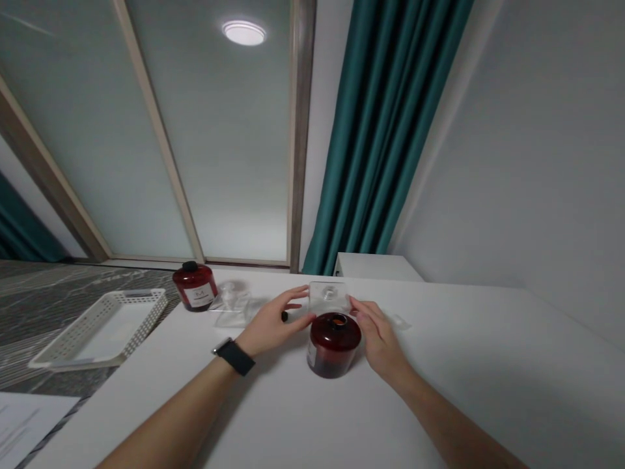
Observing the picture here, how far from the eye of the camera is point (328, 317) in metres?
0.293

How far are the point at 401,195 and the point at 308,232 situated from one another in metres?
0.614

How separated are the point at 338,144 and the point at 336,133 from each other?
0.060 m

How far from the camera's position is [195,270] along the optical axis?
1.361 ft

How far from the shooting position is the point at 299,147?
1.102m

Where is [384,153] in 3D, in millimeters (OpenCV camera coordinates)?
(339, -512, 1005)

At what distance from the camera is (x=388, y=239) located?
130.2cm

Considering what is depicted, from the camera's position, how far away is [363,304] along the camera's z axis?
0.357 m

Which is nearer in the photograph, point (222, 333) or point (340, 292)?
point (340, 292)

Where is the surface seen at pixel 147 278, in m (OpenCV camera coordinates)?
(-0.707, 0.248, 0.833)

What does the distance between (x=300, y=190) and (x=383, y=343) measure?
1127 mm

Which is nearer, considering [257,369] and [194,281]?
[257,369]

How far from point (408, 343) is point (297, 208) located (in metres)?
1.091

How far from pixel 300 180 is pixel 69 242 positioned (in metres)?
2.295

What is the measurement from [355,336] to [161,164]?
63.94 inches

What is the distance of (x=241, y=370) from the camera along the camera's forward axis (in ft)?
0.902

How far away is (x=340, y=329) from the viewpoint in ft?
0.952

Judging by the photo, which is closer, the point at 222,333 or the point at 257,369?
the point at 257,369

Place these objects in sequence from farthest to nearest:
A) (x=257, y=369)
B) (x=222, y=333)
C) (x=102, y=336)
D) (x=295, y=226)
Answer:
(x=295, y=226) → (x=102, y=336) → (x=222, y=333) → (x=257, y=369)

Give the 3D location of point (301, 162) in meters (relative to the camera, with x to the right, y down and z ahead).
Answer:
(-0.062, -0.532, 1.149)

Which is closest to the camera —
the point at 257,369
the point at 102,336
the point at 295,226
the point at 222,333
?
the point at 257,369

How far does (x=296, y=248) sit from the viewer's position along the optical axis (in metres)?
1.532

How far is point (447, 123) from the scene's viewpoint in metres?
1.061
